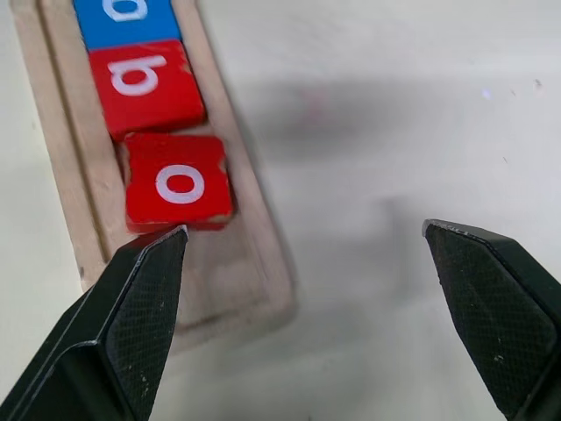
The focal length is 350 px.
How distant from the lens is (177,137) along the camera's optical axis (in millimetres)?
114

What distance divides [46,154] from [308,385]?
0.115 metres

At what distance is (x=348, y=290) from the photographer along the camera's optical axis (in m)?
0.123

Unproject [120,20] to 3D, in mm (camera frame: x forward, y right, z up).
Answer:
(119, -54, 66)

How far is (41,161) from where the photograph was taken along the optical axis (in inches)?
4.42

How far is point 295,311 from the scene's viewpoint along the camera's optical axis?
0.116 m

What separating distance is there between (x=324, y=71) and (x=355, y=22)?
3.3 centimetres

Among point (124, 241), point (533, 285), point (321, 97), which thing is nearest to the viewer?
point (533, 285)

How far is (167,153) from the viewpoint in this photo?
0.363ft

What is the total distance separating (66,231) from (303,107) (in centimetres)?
9.7

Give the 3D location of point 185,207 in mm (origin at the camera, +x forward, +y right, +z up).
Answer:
(106, -28, 1)

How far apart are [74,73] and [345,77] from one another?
0.105 metres

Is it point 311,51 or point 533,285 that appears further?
point 311,51

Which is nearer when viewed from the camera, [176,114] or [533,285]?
[533,285]

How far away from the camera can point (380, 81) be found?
0.154 meters

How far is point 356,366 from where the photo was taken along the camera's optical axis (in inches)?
4.60

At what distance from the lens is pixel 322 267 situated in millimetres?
122

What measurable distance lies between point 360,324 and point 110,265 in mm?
86

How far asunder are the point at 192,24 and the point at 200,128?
4.4cm

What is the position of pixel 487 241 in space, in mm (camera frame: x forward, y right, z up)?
(76, 47, -7)

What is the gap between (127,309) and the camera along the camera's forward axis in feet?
0.209

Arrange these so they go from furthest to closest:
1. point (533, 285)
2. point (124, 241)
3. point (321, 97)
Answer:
point (321, 97)
point (124, 241)
point (533, 285)

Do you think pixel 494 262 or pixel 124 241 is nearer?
pixel 494 262
